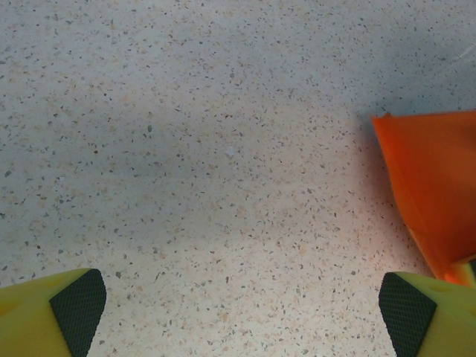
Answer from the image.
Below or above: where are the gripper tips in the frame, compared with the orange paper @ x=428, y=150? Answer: below
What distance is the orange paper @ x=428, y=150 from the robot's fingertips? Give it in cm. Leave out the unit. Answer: 23.4
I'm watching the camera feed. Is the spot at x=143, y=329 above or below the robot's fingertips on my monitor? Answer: below
